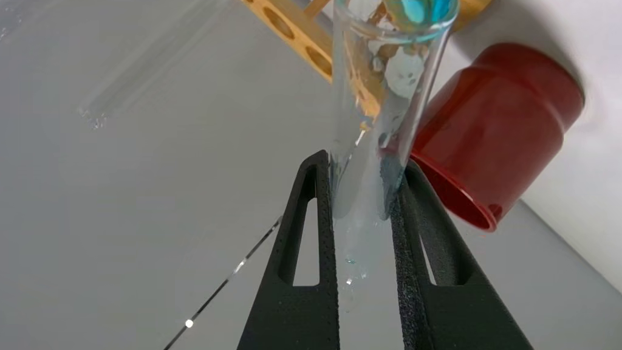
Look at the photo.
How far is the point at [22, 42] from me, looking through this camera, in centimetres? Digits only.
41.2
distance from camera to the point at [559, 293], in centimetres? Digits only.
44.2
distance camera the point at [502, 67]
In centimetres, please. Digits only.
21.5
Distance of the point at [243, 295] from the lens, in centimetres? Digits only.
43.3
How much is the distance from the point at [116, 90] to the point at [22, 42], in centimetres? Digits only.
10.5
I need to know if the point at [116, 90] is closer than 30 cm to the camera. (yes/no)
no
